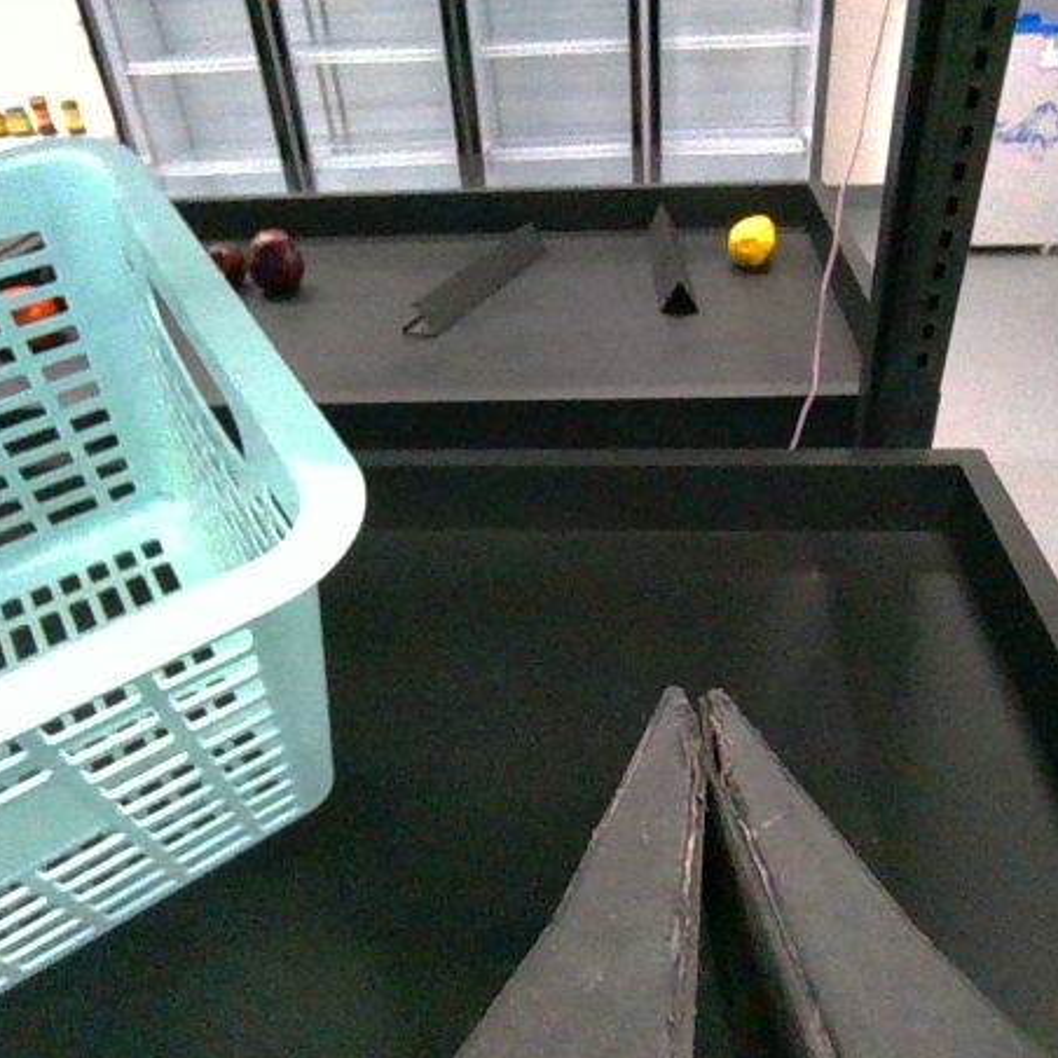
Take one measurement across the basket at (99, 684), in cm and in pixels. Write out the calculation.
True size: about 30.7 cm
Opposite edges: (115, 146), (115, 923)
Size in pixels = 923 - 146 = 777 px
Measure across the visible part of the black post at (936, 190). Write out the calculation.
True size: about 6.8 cm
Opposite edges: (887, 181), (976, 199)
Size in pixels = sqrt((976 - 887)^2 + (199 - 181)^2) = 91 px
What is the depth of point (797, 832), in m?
0.076
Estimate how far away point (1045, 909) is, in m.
0.508
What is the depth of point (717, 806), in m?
0.082
